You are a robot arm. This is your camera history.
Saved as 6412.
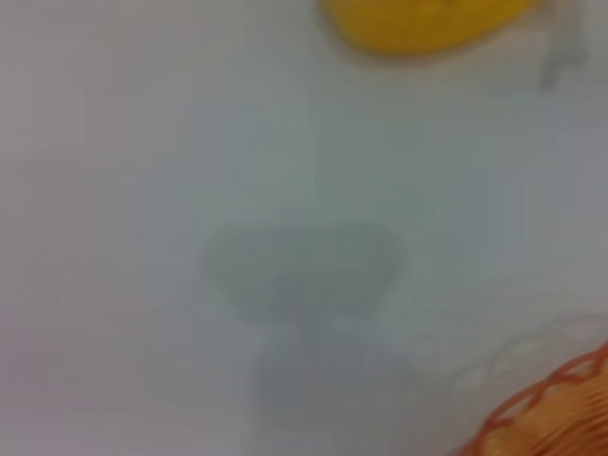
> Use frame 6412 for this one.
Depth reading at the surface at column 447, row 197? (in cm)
32.2
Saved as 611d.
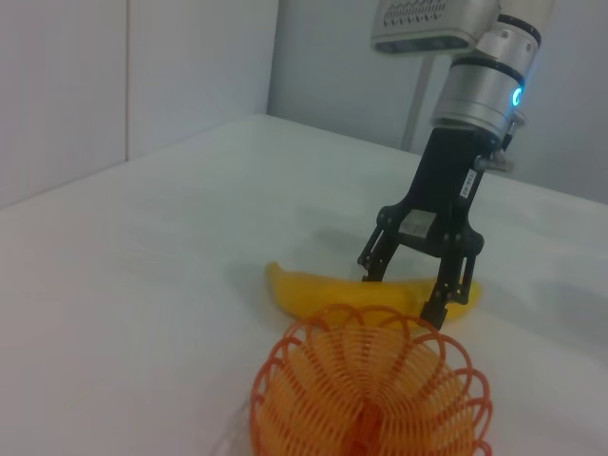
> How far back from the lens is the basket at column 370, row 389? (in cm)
36.4
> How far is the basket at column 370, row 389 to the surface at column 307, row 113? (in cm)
68.7
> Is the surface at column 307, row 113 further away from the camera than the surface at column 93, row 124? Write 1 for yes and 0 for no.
1
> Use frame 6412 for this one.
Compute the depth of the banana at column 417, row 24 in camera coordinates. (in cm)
35.2
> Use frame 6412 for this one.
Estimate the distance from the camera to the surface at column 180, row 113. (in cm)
38.4
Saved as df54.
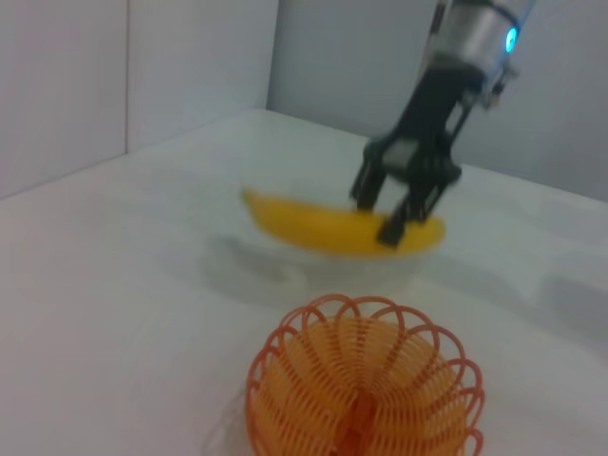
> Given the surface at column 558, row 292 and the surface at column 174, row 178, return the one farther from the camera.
surface at column 174, row 178
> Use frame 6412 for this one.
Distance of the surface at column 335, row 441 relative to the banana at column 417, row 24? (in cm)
24.3
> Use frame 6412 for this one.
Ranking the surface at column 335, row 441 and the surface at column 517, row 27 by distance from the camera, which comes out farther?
surface at column 517, row 27
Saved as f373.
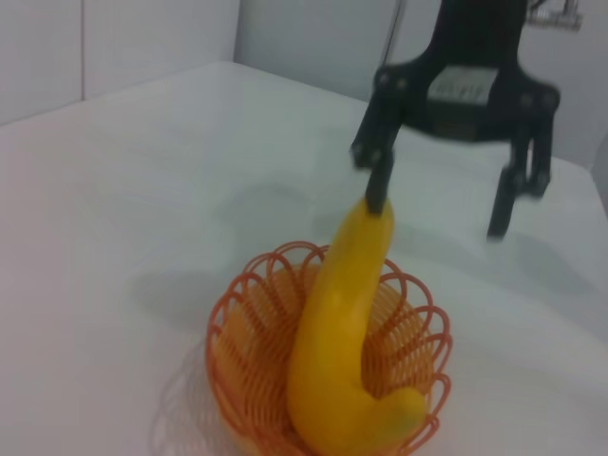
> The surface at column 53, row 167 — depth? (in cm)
50.6
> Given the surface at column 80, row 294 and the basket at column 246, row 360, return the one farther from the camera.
surface at column 80, row 294
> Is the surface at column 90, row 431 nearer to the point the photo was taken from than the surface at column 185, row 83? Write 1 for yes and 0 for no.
1
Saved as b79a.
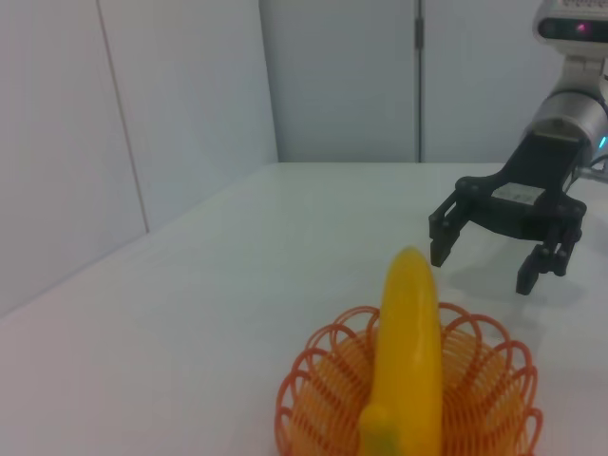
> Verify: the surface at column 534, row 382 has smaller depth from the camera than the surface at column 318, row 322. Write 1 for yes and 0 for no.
1
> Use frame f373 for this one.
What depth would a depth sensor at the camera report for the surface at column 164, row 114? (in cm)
67.2
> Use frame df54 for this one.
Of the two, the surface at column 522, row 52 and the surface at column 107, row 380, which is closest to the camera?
surface at column 107, row 380
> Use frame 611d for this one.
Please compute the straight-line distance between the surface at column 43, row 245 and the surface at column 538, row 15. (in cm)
42.1
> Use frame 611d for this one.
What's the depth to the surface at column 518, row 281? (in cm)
56.1
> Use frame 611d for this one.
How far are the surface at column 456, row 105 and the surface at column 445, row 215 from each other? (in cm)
7.9
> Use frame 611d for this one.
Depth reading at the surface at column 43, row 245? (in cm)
48.9
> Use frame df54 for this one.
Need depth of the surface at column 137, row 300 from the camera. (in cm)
43.1
